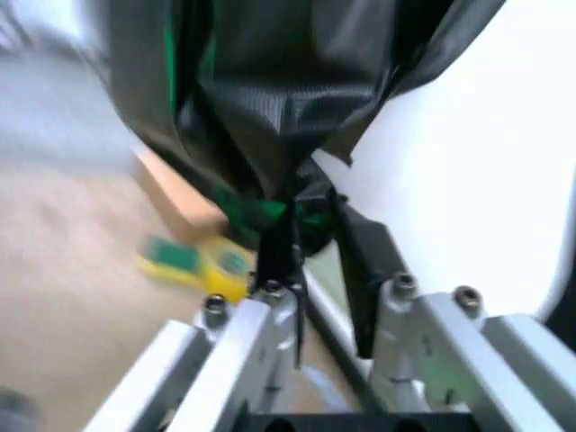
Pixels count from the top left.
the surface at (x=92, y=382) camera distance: 0.40 metres
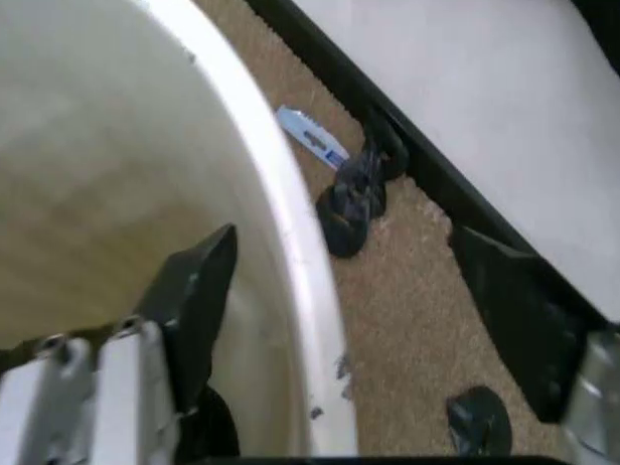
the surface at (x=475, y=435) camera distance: 0.32 metres
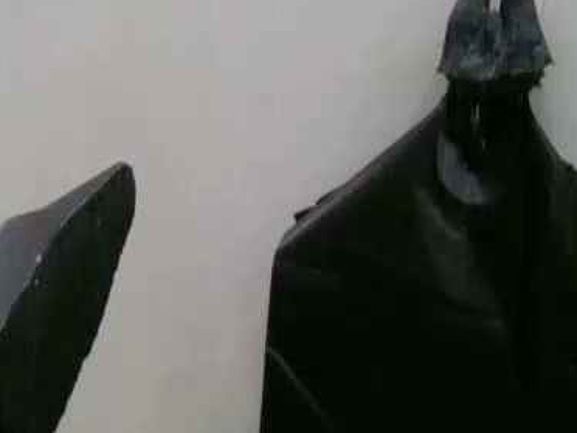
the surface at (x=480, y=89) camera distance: 0.35 metres
